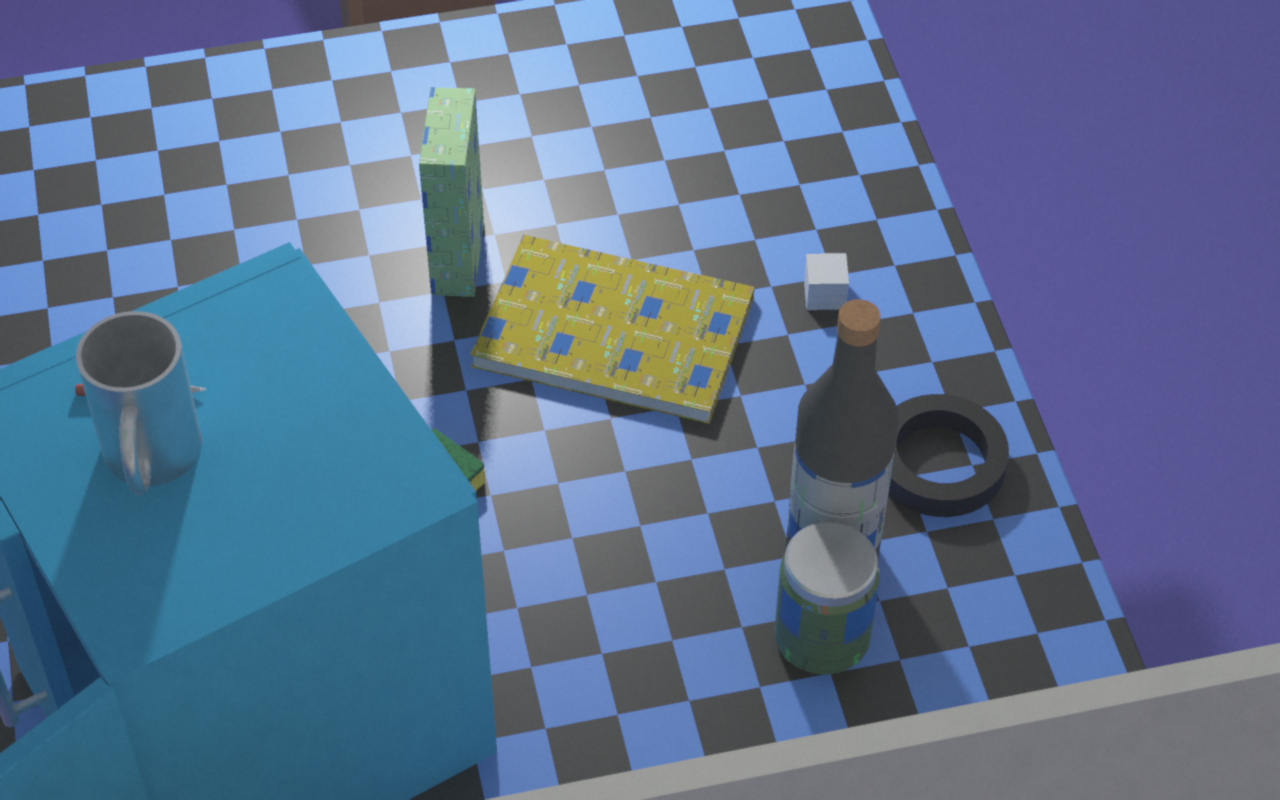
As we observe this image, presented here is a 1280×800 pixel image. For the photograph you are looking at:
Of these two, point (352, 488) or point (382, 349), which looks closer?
point (352, 488)

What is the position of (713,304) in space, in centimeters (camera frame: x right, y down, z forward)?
(6.4, -8.3, 213.0)

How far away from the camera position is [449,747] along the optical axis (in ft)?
5.988

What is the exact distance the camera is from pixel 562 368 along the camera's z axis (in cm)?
208.5

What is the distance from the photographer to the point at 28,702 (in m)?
1.782

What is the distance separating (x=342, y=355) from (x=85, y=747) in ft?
1.069

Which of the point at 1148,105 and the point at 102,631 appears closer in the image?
the point at 102,631

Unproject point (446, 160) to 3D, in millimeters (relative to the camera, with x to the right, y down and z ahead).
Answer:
(-160, -198, 2029)

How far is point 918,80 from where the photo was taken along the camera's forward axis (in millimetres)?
3553

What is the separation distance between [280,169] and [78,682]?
1.873ft

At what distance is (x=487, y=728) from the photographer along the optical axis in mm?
1837

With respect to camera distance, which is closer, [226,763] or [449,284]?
[226,763]

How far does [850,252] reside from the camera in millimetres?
2191

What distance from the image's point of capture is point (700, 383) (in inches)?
81.70

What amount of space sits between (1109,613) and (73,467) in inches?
32.58

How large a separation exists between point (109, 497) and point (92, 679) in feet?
1.052

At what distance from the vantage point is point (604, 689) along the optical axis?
1.907 meters
